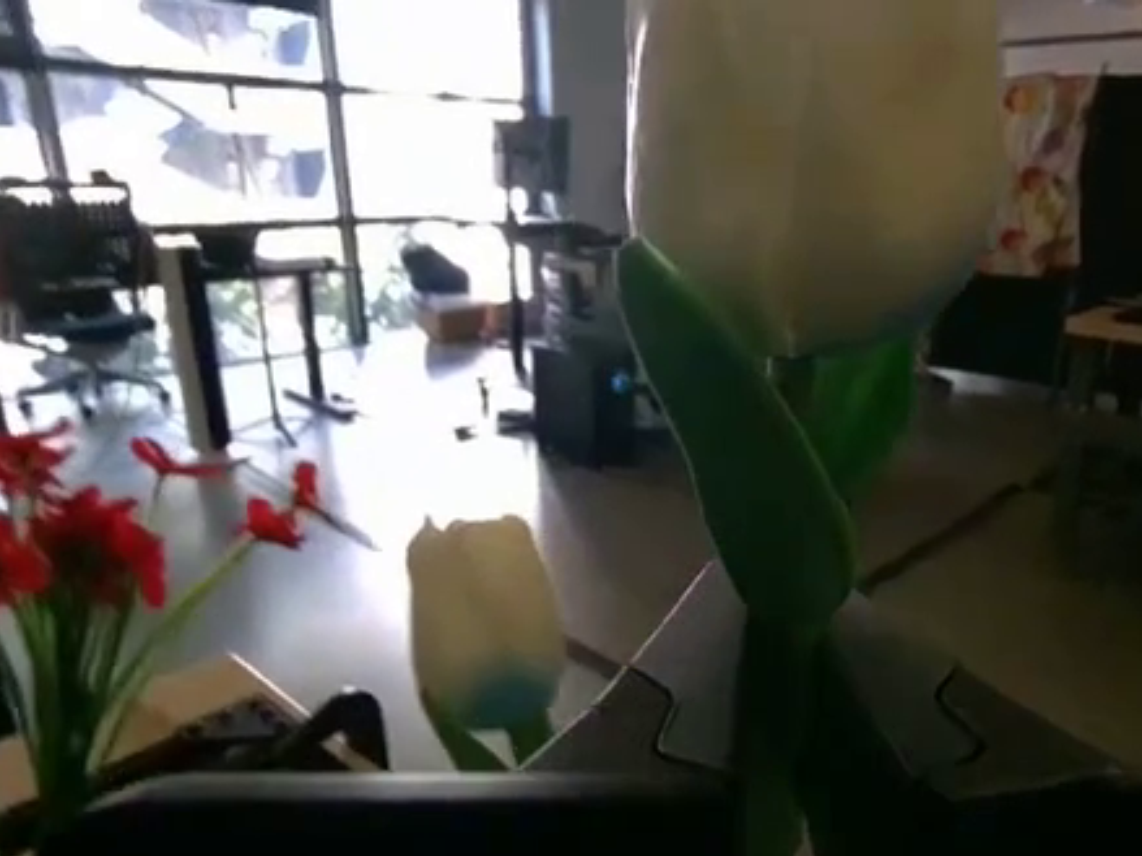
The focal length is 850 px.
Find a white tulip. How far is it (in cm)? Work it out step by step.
Position in the image: (818, 139)
Edges: (628, 176), (1002, 176)
Size in pixels = 1002 - 628 = 374 px
Actual size: about 4.0 cm
Distance = focal length * actual size / size in pixels = 850 * 4.0 / 374 = 9.1 cm
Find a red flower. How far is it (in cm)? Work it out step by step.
Position in the image: (89, 534)
Edges: (74, 495), (128, 602)
Size in pixels = sqrt((128 - 74)^2 + (602 - 495)^2) = 120 px
Actual size: about 4.9 cm
Distance = focal length * actual size / size in pixels = 850 * 4.9 / 120 = 34.7 cm
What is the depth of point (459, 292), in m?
4.784
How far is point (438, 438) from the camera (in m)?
3.956
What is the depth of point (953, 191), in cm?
8.5
